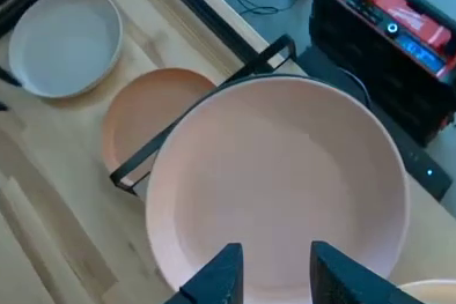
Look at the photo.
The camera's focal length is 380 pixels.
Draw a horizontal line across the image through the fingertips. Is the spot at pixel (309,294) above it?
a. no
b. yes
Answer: a.
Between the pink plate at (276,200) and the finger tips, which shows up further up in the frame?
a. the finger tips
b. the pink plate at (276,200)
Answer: b.
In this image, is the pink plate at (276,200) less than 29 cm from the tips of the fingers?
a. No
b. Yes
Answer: b.
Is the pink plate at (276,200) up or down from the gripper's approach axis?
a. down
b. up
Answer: a.
